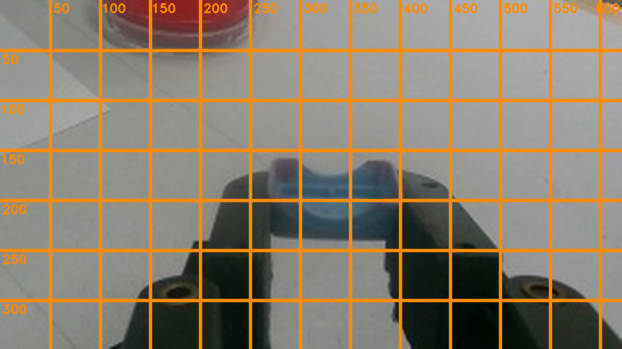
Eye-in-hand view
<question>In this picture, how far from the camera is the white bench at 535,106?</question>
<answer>25.4 centimeters</answer>
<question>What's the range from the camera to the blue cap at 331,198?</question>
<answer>8.2 centimeters</answer>
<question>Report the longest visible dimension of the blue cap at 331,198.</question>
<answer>2.2 centimeters</answer>
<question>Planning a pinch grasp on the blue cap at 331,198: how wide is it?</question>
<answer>1.0 centimeters</answer>
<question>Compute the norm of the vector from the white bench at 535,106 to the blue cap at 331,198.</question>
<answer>21.5 centimeters</answer>
